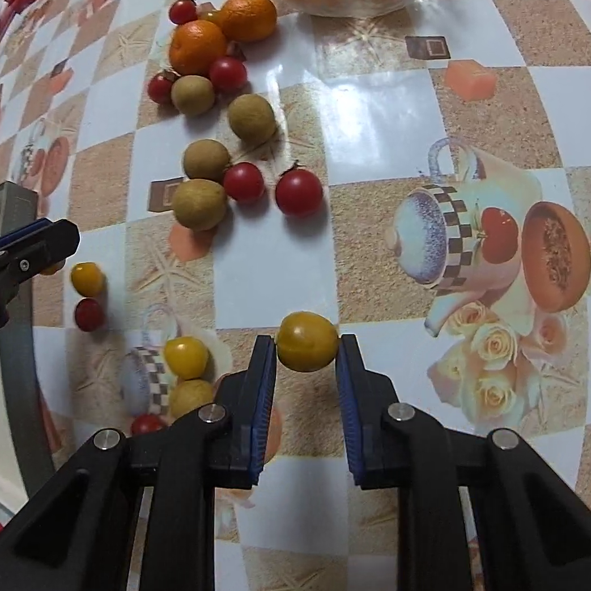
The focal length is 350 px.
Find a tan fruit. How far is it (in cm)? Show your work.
Position in the image: (200, 201)
Edges: (199, 179), (199, 230)
Apparent size = 230 − 179 = 51 px
Real size ≈ 2.5 cm
Distance from the camera = focal length × real size / apparent size = 350 × 2.5 / 51 = 17.2 cm
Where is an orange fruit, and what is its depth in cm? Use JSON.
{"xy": [197, 42], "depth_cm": 16.7}
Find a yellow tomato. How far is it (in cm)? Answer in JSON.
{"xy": [185, 354], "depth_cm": 15.5}
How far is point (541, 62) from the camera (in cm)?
14.4
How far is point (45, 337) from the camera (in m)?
0.203
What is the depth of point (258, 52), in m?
0.190
